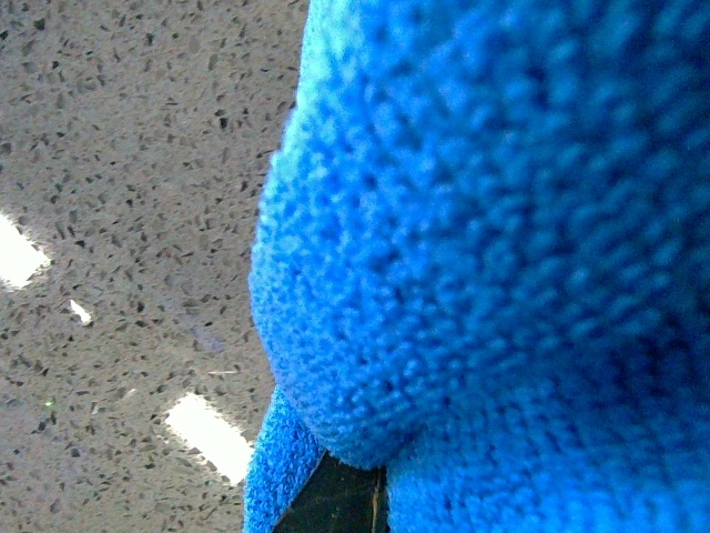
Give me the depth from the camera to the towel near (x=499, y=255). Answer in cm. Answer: ~5 centimeters
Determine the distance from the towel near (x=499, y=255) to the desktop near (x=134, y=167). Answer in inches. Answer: ~4 inches
